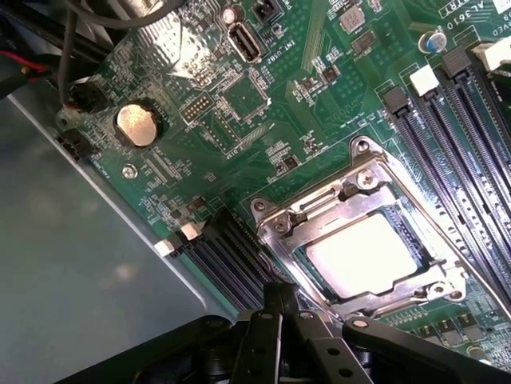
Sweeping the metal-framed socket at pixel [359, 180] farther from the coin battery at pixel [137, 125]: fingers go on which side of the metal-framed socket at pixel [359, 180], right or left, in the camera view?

left

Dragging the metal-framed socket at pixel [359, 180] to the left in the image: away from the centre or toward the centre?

toward the centre

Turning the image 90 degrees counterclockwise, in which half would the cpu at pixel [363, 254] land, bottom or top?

top

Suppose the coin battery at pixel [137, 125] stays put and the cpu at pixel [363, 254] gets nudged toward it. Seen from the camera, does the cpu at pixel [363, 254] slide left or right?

left

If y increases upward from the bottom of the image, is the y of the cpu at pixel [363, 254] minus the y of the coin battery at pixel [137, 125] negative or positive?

negative

